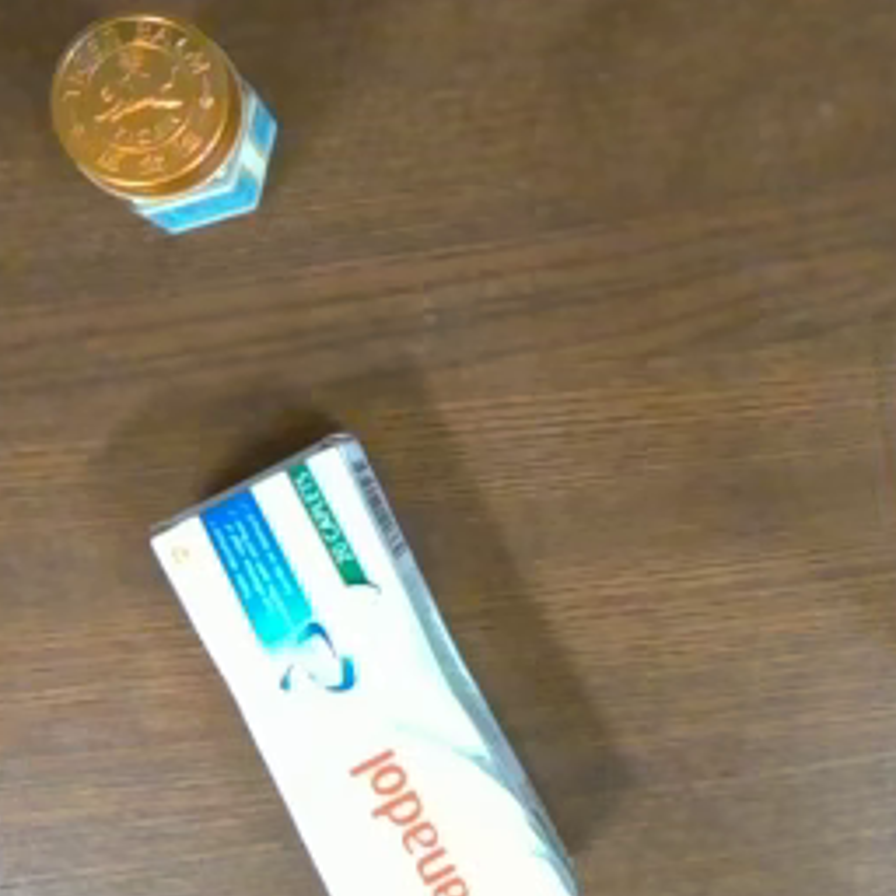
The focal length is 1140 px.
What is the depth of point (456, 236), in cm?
29.4
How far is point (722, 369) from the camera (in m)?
0.29
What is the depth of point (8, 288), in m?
0.29
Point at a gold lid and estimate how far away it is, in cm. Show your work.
Position in the image: (152, 106)
Endpoints: (77, 37), (211, 171)
Size in pixels = √((211 − 77)² + (171 − 37)²) = 190 px
True size ≈ 3.9 cm
Depth = focal length × true size / size in pixels = 1140 × 3.9 / 190 = 23.4 cm
